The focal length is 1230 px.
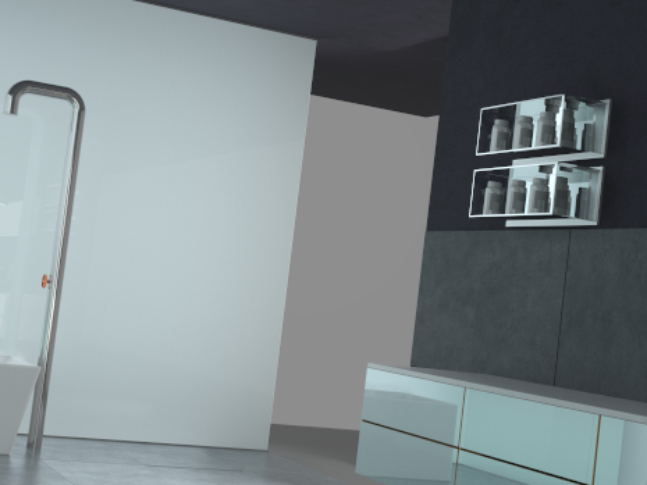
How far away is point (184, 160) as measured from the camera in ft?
35.3

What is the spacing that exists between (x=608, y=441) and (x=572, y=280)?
161 cm

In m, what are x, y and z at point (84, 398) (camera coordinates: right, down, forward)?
(-2.02, 1.31, 10.39)

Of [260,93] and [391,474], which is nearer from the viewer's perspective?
[391,474]

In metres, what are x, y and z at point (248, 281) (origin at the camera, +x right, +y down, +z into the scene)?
(-0.67, 0.35, 11.03)

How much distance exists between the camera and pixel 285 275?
36.7 feet

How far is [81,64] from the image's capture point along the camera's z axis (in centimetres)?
1037

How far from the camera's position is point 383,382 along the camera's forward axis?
6079 millimetres

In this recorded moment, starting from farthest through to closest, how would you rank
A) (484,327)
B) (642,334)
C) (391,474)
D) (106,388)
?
(106,388)
(484,327)
(391,474)
(642,334)

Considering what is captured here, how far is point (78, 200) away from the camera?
10.4 meters

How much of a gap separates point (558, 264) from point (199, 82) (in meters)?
5.42

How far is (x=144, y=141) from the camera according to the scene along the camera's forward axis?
1061 cm

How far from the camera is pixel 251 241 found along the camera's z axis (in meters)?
11.0

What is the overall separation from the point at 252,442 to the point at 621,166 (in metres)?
6.01

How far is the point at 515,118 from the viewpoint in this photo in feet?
21.6

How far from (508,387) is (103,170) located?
589cm

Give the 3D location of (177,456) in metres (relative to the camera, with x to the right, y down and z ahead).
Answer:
(-1.19, 1.74, 10.01)

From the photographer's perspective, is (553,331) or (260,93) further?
(260,93)

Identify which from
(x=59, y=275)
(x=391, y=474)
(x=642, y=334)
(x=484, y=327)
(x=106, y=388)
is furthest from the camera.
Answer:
(x=106, y=388)

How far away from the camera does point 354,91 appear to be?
13.8 metres

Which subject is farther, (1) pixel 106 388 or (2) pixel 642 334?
(1) pixel 106 388

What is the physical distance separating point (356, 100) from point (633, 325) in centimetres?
907

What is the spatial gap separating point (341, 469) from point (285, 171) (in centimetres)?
270
